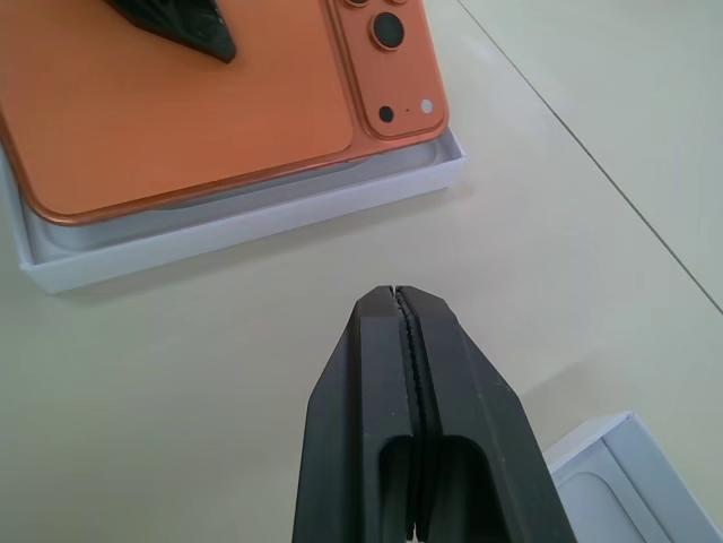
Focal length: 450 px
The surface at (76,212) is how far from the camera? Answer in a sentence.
The distance from the camera to the surface at (76,212) is 14.2 centimetres.

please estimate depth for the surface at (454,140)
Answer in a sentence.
From the lens, the surface at (454,140) is about 21.3 centimetres away.

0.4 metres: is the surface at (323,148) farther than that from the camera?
No.

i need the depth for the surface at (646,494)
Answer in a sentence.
In camera coordinates, the surface at (646,494) has a depth of 16.1 centimetres.

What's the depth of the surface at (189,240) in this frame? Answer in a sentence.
The surface at (189,240) sits 16.9 centimetres from the camera.

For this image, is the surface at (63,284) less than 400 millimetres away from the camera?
Yes.

